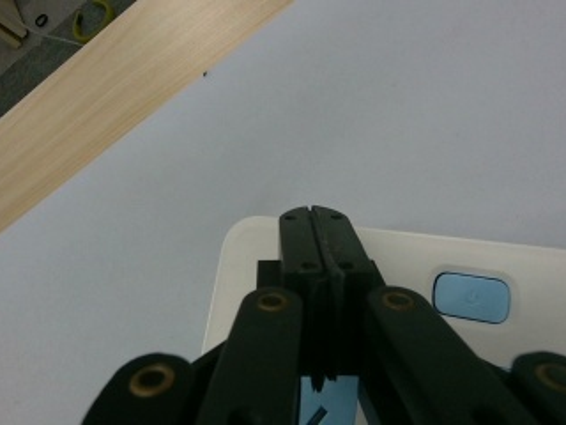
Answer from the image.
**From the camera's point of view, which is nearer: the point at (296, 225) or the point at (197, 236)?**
The point at (296, 225)

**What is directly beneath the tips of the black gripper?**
a white object with blue parts

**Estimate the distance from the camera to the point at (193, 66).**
0.213m

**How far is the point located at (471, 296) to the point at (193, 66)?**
0.183m

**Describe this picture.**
A closed black gripper hovers over a white object with rounded corners and blue parts, which rests on a pale grey surface with a wooden edge at the upper left.

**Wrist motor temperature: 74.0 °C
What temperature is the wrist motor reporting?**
The wrist motor is reporting 74.0 °C.

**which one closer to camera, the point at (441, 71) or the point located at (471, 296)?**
The point located at (471, 296)

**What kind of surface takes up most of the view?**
It is a plain, flat, pale grey surface with a light wooden edge.

